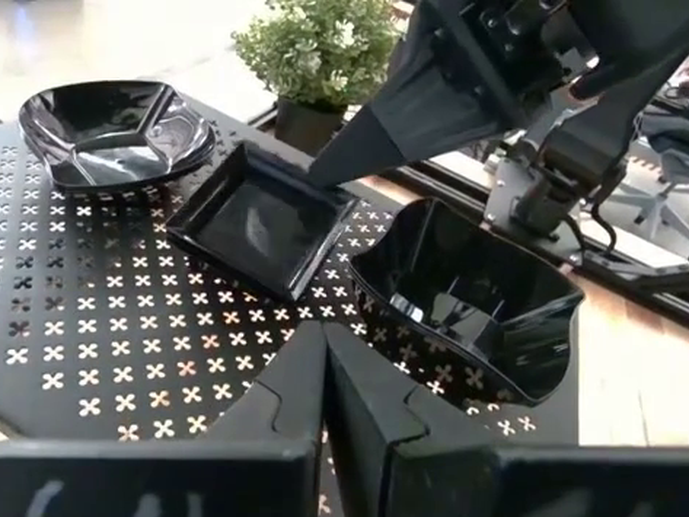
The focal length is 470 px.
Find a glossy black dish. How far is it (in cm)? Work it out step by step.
Position in the image: (118, 137)
Opposite edges: (24, 136), (214, 136)
Size in the image = 214 - 24 = 190 px
Real size ≈ 8.9 cm
Distance = focal length × real size / size in the image = 470 × 8.9 / 190 = 22.0 cm
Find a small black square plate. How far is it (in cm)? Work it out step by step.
Position in the image: (258, 225)
Opposite edges: (202, 184), (323, 256)
Size in the image = √((323 - 202)² + (256 - 184)²) = 141 px
Real size ≈ 6.6 cm
Distance = focal length × real size / size in the image = 470 × 6.6 / 141 = 22.0 cm
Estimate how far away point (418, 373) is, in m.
0.193
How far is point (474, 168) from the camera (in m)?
0.682
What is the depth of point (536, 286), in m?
0.220
